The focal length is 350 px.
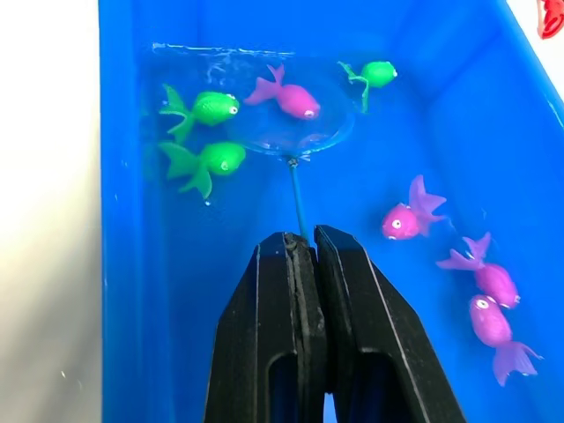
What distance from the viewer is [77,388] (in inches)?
5.15

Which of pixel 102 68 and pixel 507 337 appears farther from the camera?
pixel 507 337

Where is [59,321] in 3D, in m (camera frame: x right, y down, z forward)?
(-0.090, 0.045, 0.138)

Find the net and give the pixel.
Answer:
(299, 196)

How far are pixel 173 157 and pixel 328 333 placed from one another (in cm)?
12.6

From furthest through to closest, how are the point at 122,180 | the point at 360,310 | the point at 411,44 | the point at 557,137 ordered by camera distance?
the point at 411,44
the point at 557,137
the point at 122,180
the point at 360,310

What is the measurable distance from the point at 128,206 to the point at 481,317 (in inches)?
6.39

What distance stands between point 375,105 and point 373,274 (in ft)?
0.535

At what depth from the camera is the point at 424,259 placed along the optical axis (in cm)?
17.6

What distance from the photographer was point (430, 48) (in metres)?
0.203

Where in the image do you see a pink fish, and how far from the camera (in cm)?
(288, 99), 18.0 cm

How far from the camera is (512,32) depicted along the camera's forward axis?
0.541 ft

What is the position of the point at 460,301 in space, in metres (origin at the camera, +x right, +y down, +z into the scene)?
(0.090, 0.047, 0.172)

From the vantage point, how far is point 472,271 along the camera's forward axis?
0.587ft

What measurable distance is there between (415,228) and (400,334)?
12.4 centimetres

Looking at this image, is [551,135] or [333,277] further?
[551,135]

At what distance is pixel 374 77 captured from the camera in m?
0.203

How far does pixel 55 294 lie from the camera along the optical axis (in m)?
0.142

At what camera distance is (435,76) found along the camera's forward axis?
0.673ft
